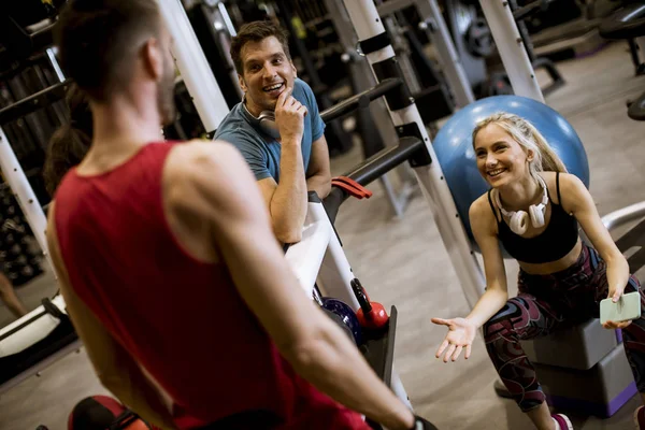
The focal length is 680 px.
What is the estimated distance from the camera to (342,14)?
16.8 ft

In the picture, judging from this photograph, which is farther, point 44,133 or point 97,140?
point 44,133

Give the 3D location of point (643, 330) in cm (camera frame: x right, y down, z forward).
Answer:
(93, 34, 198)

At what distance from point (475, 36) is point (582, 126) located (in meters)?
1.69

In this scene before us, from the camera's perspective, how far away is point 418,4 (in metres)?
5.18

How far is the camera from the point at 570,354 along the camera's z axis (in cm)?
220

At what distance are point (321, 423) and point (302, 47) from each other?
271 inches

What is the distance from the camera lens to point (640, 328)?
198 centimetres

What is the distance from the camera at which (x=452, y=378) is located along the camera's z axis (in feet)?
9.20

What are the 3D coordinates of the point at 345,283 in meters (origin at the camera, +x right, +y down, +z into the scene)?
(0.07, 0.20, 1.97)

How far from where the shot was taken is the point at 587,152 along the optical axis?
4621 millimetres

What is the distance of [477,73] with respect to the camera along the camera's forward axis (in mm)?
6328

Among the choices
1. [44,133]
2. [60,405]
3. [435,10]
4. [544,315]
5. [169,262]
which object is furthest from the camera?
[44,133]

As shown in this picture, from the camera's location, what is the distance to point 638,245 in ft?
8.57

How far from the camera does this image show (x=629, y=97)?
210 inches

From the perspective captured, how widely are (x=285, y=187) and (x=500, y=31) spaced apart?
7.30ft

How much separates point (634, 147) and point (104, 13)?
4148mm

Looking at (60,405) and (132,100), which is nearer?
(132,100)

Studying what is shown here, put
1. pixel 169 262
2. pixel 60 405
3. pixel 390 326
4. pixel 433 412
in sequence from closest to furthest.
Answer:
pixel 169 262, pixel 390 326, pixel 433 412, pixel 60 405

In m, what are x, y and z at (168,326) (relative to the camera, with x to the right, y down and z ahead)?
(-0.22, 0.16, 0.96)

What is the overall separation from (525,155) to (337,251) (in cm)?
68

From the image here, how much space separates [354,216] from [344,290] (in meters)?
3.62
